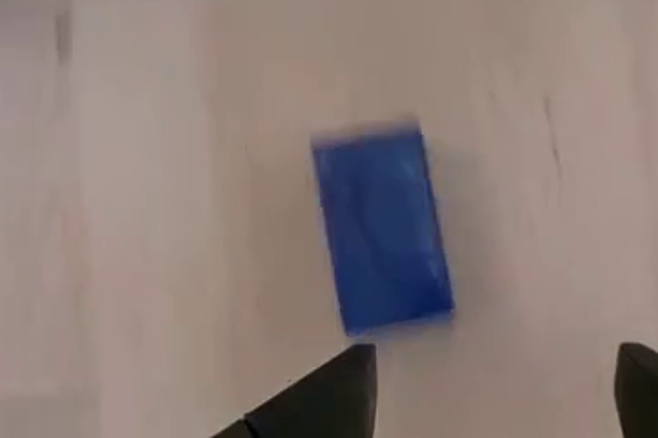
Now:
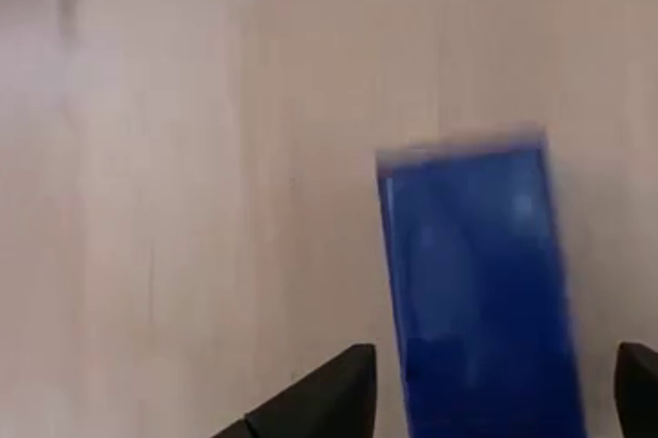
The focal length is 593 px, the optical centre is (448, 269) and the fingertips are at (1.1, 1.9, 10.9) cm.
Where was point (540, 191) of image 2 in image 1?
[423, 171]
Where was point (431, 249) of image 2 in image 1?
[356, 221]
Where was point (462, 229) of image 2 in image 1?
[375, 203]
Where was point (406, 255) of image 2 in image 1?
[340, 225]
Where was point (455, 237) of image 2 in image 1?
[371, 209]
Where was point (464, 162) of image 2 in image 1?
[372, 145]
